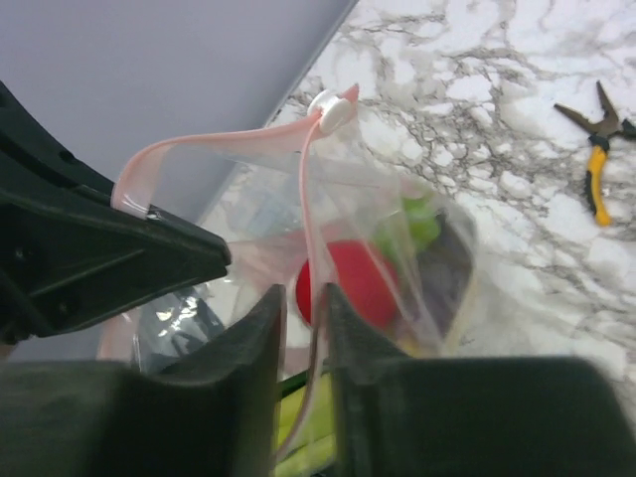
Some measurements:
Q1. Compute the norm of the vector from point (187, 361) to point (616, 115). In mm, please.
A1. around 477mm

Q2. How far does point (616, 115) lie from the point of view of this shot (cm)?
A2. around 39.1cm

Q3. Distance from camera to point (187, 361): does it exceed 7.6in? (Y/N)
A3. N

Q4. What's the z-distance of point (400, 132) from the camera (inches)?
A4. around 20.5in

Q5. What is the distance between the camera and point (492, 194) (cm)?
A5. around 43.9cm

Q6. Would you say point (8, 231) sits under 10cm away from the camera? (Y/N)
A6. N

